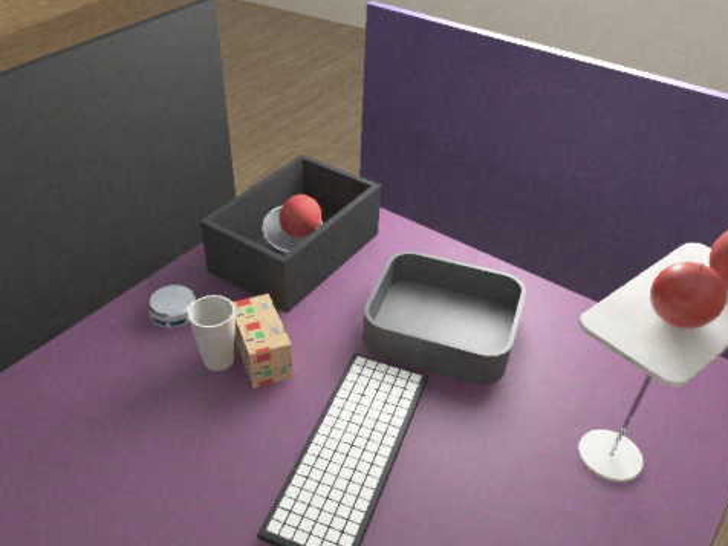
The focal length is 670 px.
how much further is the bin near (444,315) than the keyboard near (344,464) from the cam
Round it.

27 centimetres.

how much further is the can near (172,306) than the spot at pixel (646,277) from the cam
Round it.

32 centimetres.

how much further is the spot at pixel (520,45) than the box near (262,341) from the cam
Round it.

31 centimetres.

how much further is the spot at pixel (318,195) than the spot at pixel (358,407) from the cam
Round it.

39 centimetres.

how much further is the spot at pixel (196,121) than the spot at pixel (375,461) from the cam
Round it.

62 centimetres.

